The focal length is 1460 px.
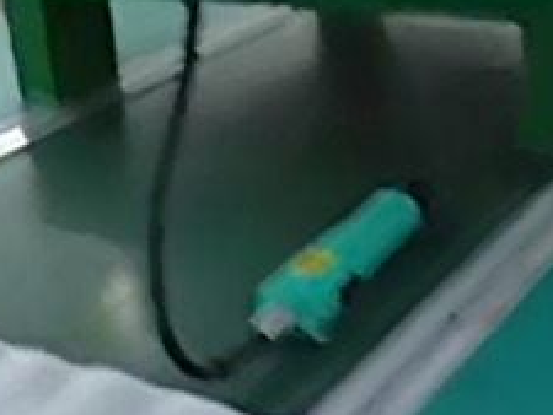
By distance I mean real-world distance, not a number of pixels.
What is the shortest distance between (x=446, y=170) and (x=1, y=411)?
1.101m

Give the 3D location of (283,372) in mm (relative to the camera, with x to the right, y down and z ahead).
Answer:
(4, 79, 703)

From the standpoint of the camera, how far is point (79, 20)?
1.162 meters

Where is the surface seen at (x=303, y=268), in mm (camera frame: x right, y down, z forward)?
(14, 32, 756)

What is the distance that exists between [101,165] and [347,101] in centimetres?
54.0

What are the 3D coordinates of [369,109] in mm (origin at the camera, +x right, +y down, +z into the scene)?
(105, -110, 1642)

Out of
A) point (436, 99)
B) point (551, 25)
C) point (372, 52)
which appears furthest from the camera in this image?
point (436, 99)

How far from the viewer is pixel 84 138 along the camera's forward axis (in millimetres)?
1164

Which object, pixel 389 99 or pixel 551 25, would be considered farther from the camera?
pixel 389 99

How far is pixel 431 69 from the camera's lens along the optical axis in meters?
1.741

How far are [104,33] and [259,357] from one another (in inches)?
21.56

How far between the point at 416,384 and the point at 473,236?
0.190 meters

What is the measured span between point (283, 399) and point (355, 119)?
100.0cm

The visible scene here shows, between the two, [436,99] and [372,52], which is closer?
[372,52]

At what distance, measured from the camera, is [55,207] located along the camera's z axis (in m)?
1.160

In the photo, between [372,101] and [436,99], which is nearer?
[372,101]

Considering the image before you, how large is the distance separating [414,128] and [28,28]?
0.670m

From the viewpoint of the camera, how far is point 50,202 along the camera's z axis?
1.163 m

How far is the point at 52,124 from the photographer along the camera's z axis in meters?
1.175

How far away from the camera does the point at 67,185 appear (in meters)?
1.157

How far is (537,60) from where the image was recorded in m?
0.975

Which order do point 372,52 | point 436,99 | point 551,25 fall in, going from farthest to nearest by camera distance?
point 436,99 → point 372,52 → point 551,25

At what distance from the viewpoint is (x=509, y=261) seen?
82.8 centimetres
